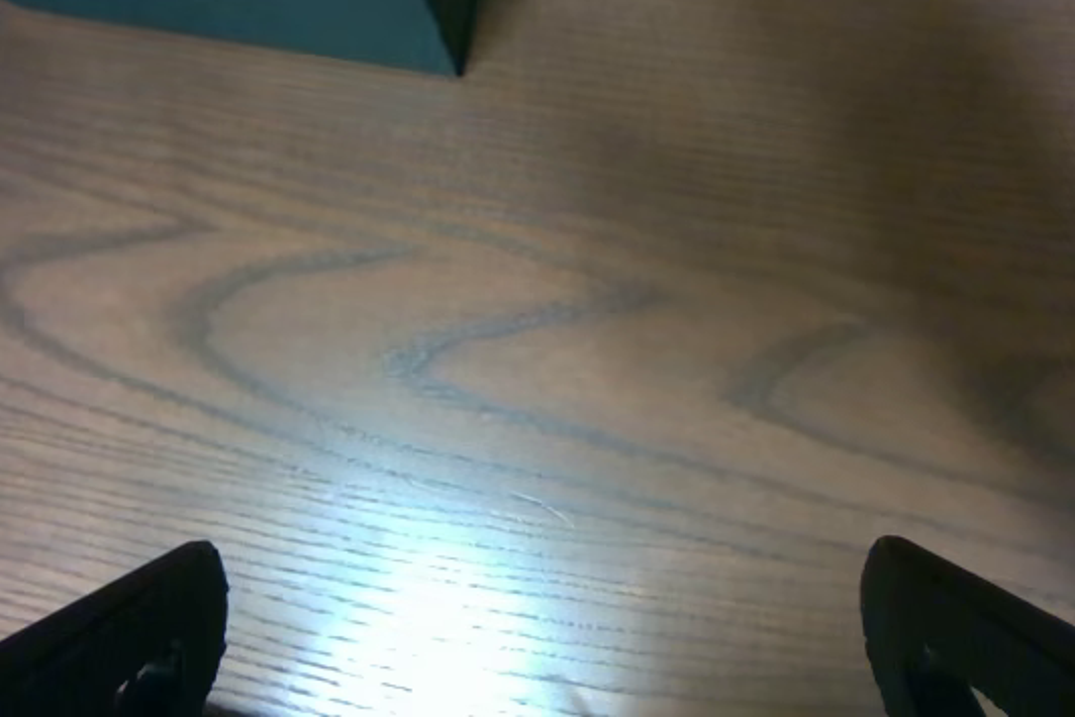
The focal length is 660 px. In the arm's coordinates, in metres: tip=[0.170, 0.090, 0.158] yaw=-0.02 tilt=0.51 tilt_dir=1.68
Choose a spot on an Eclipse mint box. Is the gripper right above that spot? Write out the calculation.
Eclipse mint box: at (405, 29)
Spot straight below the gripper: (567, 469)
Error right in the picture ≈ -0.058 m
Error up in the picture ≈ 0.164 m
Picture right, in the arm's axes = (cos(yaw), sin(yaw)) = (cos(-0.02), sin(-0.02)) = (1.000, -0.020)
Picture up, in the arm's axes = (-sin(yaw), cos(yaw)) = (0.020, 1.000)
Move = error right × picture right + error up × picture up = -0.058 × (1.000, -0.020) + 0.164 × (0.020, 1.000) = (-0.055, 0.165) m
Target = tip + move = (0.170, 0.090) + (-0.055, 0.165) = (0.115, 0.255) m
Distance to move = √((-0.055)² + 0.165²) = 0.174 m
Lined up (within 0.02 m)? 0.174 ≥ 0.02, so no
